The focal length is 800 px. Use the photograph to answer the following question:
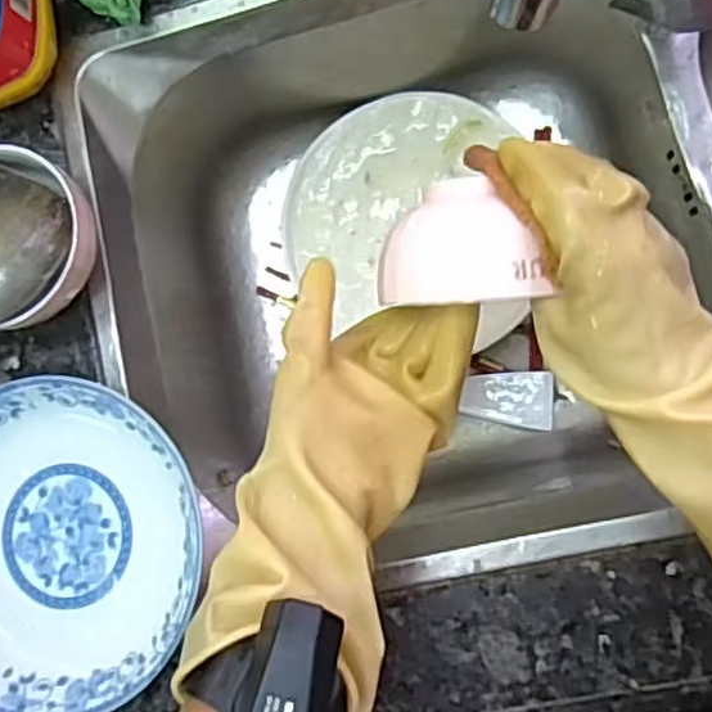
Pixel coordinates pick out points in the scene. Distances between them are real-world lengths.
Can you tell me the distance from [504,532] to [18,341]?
334 mm

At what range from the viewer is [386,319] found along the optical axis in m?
0.47

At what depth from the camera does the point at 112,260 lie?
1.740 feet

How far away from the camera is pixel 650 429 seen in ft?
1.26

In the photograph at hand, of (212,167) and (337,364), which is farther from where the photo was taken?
(212,167)

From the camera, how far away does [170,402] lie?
1.789 ft

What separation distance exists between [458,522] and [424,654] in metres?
0.08

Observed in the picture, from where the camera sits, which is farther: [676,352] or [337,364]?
[337,364]

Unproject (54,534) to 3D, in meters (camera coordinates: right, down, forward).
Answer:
(-0.189, 0.107, 0.512)

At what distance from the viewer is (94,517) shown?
20.08 inches

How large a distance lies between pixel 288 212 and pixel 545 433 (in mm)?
280

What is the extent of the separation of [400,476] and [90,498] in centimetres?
21.3

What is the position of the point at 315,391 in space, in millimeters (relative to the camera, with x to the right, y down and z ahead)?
(-22, 15, 409)

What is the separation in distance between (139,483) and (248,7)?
1.057ft

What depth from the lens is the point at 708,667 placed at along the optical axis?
464mm

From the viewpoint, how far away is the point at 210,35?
1.747 feet

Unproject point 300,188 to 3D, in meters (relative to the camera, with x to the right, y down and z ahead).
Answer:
(-0.050, -0.148, 0.677)

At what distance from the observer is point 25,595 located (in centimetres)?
51.5

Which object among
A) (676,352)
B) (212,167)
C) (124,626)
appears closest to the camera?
(676,352)

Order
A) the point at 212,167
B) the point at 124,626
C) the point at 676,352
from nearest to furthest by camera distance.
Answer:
the point at 676,352, the point at 124,626, the point at 212,167

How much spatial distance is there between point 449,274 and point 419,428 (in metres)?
0.08

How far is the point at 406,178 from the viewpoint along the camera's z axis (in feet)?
2.25
